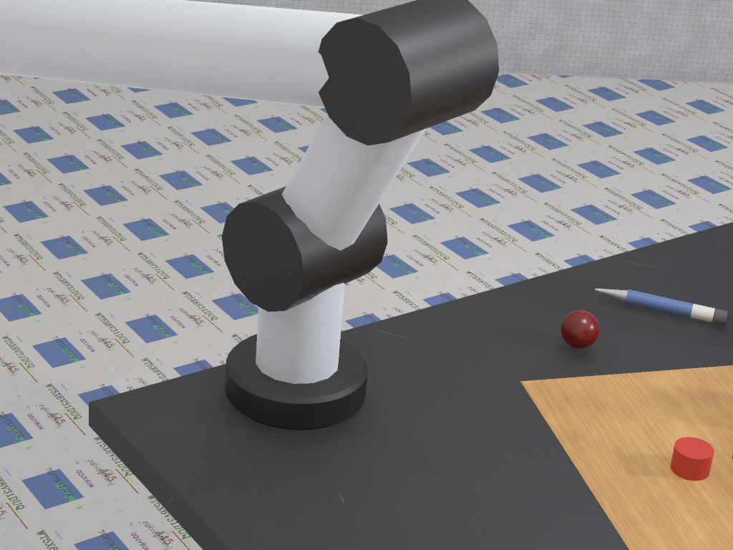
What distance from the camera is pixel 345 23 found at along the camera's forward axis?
3.995 feet

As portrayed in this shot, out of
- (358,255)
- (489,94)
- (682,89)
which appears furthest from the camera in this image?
(682,89)

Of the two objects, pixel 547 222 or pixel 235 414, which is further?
pixel 547 222

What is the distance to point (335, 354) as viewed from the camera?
1.446 m

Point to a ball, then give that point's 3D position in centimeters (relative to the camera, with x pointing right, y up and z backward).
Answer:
(580, 329), at (21.6, -5.5, -157.9)

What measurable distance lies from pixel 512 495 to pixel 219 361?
57.40 inches

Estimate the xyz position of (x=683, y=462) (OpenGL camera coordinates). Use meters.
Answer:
(0.285, -0.169, -1.399)

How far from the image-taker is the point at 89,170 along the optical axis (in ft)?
11.295

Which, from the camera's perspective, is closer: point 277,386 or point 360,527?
point 360,527

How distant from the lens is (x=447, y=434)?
1.442 meters

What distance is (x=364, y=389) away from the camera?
1.464m

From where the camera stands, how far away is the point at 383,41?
119.7 centimetres

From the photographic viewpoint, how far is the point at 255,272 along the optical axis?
54.43 inches

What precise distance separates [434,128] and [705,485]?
2482 millimetres

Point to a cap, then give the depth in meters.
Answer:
(691,458), 1.394 meters

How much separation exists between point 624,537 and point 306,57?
484 mm

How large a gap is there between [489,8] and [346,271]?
2.838 m

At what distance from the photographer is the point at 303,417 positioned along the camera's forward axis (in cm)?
141.8

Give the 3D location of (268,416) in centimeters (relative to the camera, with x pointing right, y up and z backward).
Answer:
(-8.9, -12.9, -142.2)
